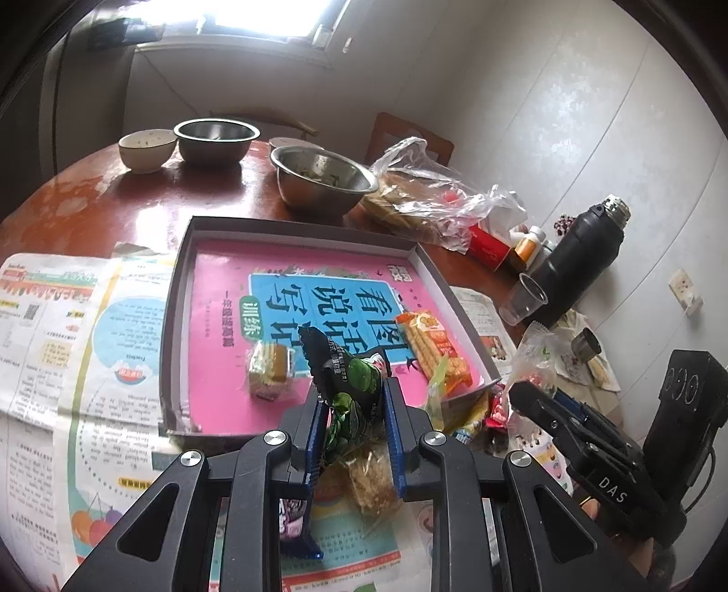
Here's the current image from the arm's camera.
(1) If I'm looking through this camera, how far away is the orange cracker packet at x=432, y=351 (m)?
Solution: 0.264m.
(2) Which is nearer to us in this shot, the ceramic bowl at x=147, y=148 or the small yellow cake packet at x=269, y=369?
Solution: Going with the small yellow cake packet.
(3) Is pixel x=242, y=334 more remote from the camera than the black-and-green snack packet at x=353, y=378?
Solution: yes
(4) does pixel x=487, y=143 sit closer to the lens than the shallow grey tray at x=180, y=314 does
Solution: no
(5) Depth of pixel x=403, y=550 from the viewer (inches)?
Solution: Its depth is about 6.2in.
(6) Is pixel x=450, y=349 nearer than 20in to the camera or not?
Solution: yes
